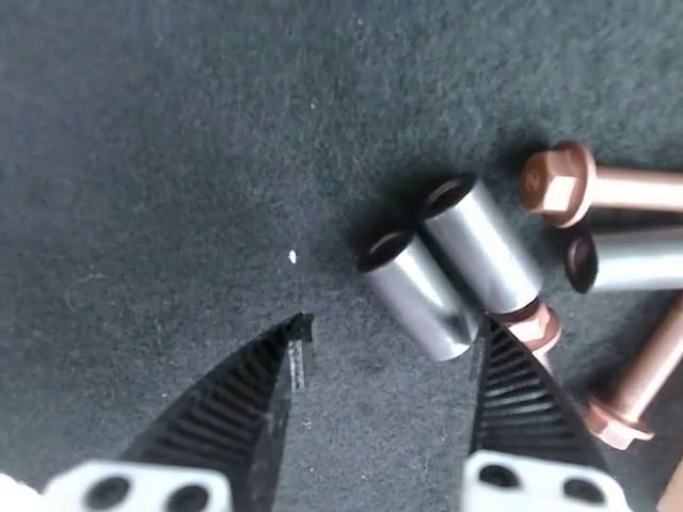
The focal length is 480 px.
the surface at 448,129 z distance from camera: 13.0 centimeters
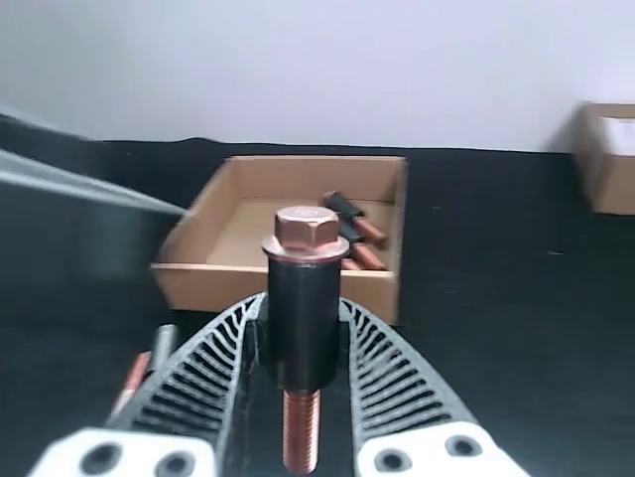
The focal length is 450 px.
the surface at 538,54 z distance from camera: 41.0 centimeters
